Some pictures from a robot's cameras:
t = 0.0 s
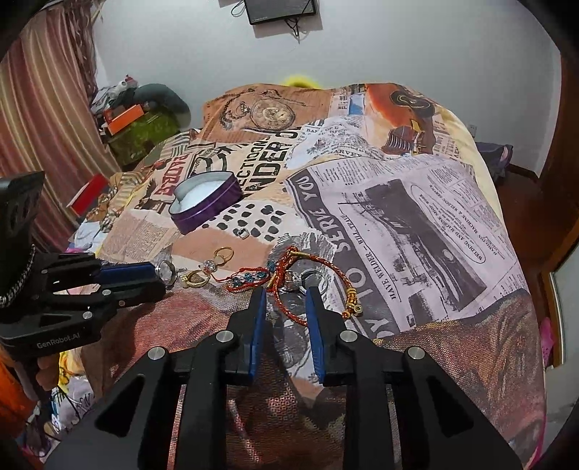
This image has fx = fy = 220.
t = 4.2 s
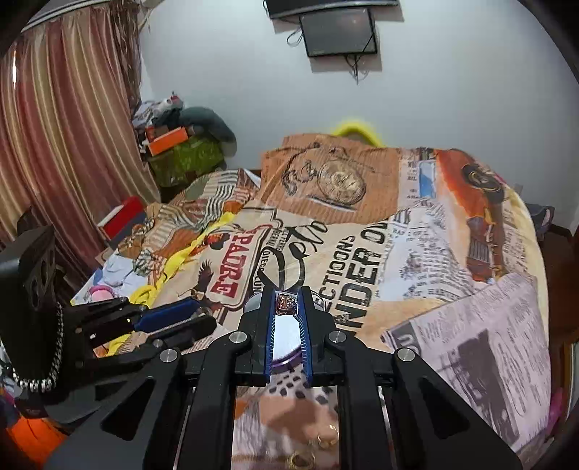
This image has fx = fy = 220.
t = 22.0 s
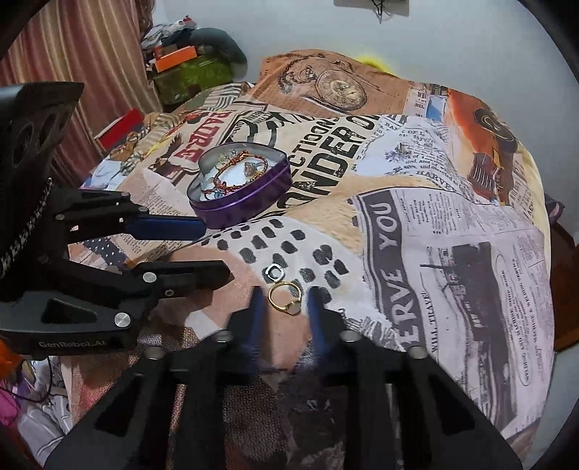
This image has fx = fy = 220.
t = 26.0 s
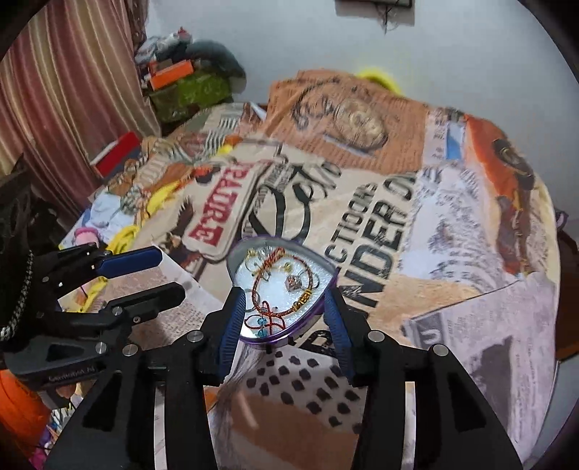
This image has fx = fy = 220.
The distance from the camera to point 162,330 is 19 centimetres.
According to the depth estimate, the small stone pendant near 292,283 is 19 centimetres from the camera.
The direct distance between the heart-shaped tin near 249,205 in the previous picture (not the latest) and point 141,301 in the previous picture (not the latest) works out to 13 centimetres.
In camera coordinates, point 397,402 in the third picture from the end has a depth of 5 centimetres.
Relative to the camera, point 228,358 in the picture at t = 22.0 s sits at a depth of 7 centimetres.
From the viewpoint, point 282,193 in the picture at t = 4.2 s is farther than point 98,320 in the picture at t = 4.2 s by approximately 43 centimetres.
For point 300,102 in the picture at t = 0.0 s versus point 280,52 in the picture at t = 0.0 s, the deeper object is point 280,52 in the picture at t = 0.0 s.
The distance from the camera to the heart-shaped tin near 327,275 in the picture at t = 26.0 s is 18 centimetres.
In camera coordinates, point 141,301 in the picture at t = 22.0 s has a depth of 8 centimetres.
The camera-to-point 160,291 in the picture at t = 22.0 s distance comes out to 10 centimetres.
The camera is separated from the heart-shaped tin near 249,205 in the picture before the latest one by 19 centimetres.
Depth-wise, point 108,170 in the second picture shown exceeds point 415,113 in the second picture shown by 32 centimetres.
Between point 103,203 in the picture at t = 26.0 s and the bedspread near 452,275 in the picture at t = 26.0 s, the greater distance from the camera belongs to point 103,203 in the picture at t = 26.0 s.
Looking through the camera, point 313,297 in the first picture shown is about 11 centimetres away.
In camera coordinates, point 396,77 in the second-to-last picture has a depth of 50 centimetres.
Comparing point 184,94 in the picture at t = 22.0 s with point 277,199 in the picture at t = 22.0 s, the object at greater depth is point 184,94 in the picture at t = 22.0 s.
